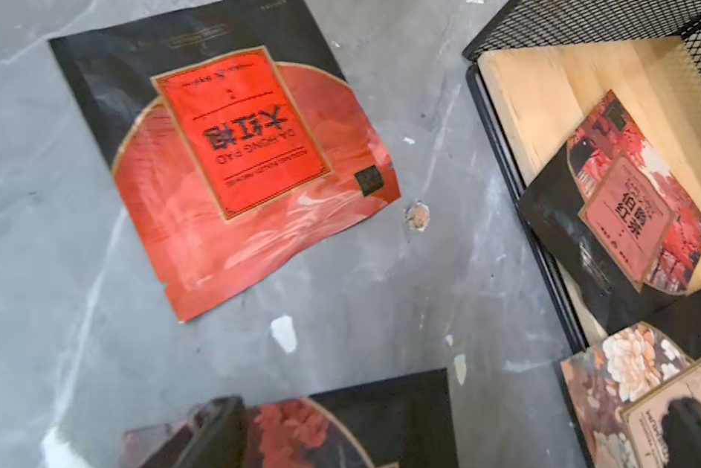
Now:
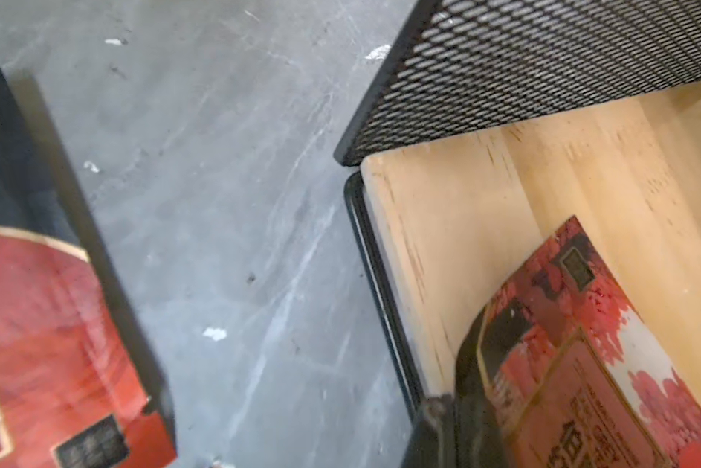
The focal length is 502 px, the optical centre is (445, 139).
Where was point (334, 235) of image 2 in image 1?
[462, 100]
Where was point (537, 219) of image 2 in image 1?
[578, 104]
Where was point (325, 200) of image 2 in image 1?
[455, 80]
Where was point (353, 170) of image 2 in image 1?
[470, 64]
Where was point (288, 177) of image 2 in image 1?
[434, 64]
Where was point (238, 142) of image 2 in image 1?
[406, 40]
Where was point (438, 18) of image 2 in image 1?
out of view
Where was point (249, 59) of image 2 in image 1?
out of view
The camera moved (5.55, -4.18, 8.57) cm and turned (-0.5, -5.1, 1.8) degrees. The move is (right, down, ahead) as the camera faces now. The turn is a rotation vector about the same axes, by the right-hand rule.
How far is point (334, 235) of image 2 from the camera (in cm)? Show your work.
Match in image 1: (462, 100)
Lens distortion: small
With the camera's turn undone = (462, 100) rotated by (0.5, 5.1, -1.8) degrees = (506, 94)
Shift in x = 506 - 334 = 172 px
Pixels from centre = 506 - 445 = 61 px
Depth = (focal length * move right - pixels from centre * move ahead) / shift = (502 * 5.55 - 61 * 8.57) / 172 = (2786.1 - 522.77) / 172 = 2263.33 / 172 = 13.2 cm
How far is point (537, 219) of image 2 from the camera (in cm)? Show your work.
Match in image 1: (578, 104)
Lens distortion: small
With the camera's turn undone = (578, 104) rotated by (0.5, 5.1, -1.8) degrees = (626, 94)
Shift in y = 94 - 219 = -125 px
Pixels from centre = 94 - 139 = -45 px
Depth = (focal length * move down - pixels from centre * move ahead) / shift = (502 * (-4.18) - (-45) * 8.57) / (-125) = (-2098.36 - (-385.65)) / (-125) = -1712.71 / (-125) = 13.7 cm
